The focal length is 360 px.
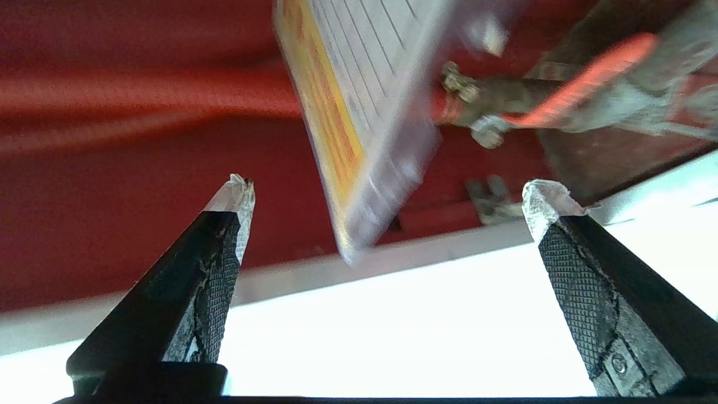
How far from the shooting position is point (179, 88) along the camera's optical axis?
0.180m

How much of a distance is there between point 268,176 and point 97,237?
113 mm

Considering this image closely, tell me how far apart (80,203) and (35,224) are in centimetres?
2.4

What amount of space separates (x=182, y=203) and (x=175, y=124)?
0.060m

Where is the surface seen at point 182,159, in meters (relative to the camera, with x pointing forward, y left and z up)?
(0.253, 0.126, 0.033)

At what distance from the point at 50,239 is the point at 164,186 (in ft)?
0.226

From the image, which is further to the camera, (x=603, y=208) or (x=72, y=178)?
(x=603, y=208)

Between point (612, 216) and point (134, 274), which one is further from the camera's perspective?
point (612, 216)

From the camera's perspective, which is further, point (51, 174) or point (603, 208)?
point (603, 208)

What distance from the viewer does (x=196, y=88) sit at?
183 mm

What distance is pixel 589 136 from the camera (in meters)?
0.317

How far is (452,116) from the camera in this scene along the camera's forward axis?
22.4 cm

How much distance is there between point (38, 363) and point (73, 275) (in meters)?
0.050

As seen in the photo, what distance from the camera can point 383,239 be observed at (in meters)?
0.272

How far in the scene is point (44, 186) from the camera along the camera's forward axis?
0.222 meters

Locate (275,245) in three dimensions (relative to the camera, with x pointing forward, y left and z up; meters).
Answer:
(0.249, 0.059, -0.027)

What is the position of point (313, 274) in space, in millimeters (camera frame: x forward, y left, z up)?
(232, 30, -44)

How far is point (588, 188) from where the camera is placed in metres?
0.326

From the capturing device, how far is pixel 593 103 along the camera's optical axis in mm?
254

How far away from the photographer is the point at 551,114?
0.603ft

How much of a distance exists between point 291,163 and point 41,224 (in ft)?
0.516
